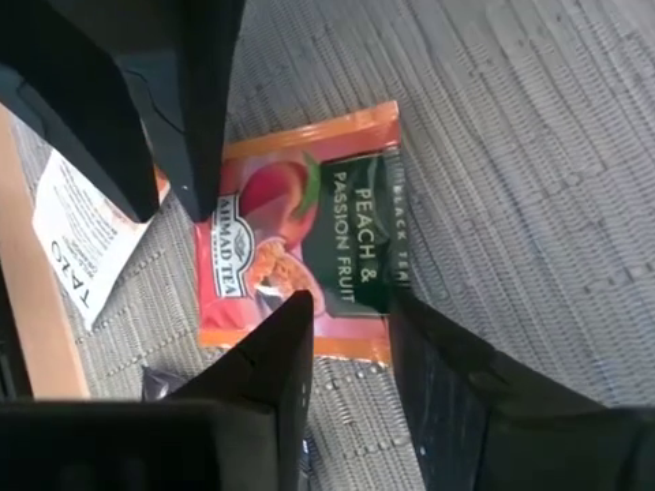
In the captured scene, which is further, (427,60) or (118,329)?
(118,329)

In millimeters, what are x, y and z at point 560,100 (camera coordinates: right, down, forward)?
(48, -30, 94)

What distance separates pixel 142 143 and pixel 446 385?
0.11 m

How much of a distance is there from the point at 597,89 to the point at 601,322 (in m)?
0.05

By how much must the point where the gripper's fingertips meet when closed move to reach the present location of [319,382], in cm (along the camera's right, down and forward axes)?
(-0.9, 2.0, 1.5)

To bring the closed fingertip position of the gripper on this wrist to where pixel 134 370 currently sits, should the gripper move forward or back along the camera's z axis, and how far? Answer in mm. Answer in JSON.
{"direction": "forward", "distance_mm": 55}

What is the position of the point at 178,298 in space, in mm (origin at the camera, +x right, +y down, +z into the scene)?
(-51, 18, 151)

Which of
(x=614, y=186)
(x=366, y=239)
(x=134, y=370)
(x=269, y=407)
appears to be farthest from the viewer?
(x=134, y=370)

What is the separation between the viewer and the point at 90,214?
0.17m

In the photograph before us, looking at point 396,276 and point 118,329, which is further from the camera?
point 118,329

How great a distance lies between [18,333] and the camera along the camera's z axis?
216 mm

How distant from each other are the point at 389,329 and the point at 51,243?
0.507ft

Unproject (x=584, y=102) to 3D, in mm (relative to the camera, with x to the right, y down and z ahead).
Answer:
(52, -29, 92)

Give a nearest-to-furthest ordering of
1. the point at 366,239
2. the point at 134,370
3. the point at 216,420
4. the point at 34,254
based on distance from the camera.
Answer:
the point at 216,420
the point at 366,239
the point at 134,370
the point at 34,254

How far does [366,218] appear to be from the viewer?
11.0cm

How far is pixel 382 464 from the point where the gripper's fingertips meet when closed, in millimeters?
40

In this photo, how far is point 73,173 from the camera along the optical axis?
0.17m

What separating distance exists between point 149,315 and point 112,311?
0.89 inches

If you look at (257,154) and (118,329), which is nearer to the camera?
(257,154)

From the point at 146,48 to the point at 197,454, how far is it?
84mm

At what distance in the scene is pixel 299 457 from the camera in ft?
0.28

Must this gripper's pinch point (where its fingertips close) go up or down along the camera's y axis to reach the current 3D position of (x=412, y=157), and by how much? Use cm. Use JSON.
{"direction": "up", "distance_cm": 4.0}

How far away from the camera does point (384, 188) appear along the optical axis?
4.26 inches

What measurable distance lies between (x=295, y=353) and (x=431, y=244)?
5.0 cm

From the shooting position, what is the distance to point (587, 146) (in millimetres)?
92

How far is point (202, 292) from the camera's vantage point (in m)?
0.14

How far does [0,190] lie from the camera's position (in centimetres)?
21.7
